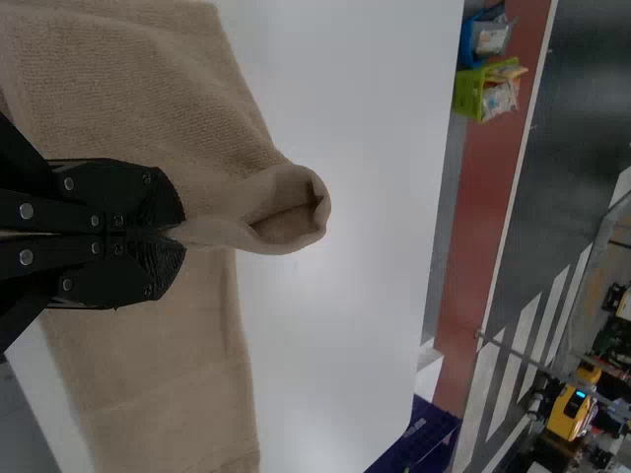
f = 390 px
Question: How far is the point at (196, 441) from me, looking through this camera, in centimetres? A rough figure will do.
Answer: approx. 44 centimetres

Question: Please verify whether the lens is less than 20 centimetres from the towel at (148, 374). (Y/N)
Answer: N

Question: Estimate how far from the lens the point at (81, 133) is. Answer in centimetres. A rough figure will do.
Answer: approx. 29 centimetres

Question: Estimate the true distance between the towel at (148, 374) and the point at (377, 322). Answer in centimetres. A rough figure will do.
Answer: approx. 39 centimetres

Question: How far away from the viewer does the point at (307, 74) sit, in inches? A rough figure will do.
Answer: approx. 16 inches

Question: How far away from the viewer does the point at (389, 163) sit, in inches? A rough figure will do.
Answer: approx. 21 inches

